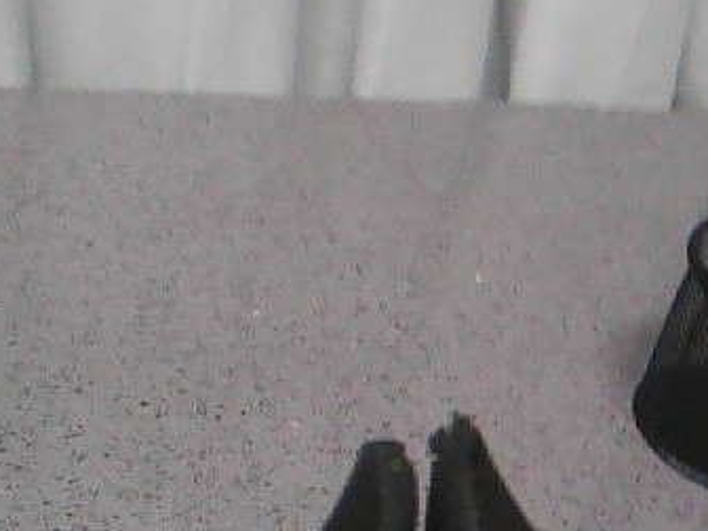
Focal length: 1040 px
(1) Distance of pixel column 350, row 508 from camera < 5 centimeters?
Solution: No
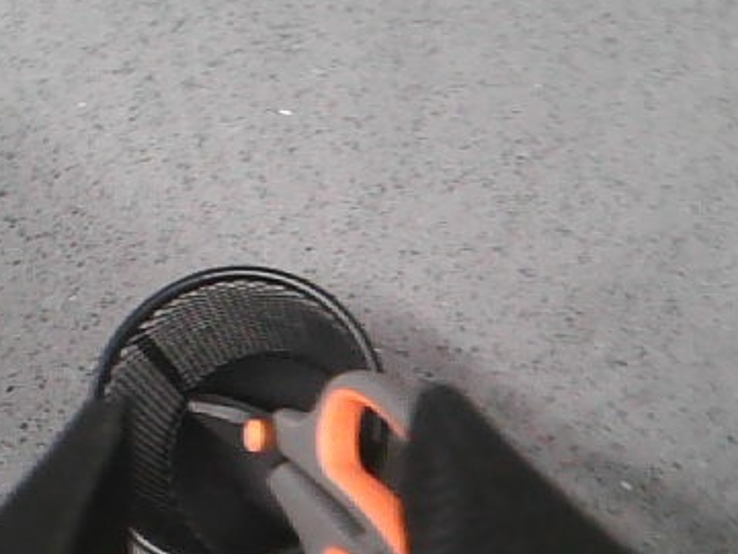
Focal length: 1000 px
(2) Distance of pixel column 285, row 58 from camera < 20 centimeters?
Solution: No
